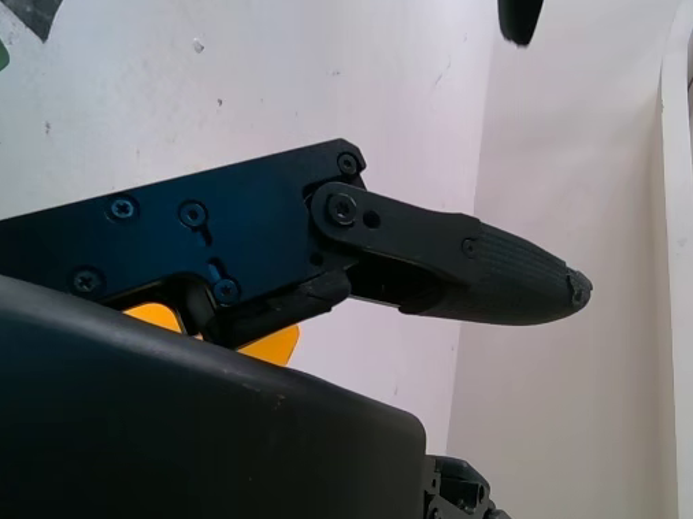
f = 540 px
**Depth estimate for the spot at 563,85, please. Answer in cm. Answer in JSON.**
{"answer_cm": 79.5}

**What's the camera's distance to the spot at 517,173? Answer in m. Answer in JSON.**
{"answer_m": 0.764}

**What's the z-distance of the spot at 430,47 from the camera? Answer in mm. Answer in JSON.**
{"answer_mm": 560}

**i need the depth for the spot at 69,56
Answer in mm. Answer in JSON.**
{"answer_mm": 193}

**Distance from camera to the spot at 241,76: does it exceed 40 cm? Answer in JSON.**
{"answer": false}

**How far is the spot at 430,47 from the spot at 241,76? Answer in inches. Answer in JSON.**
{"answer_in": 13.2}

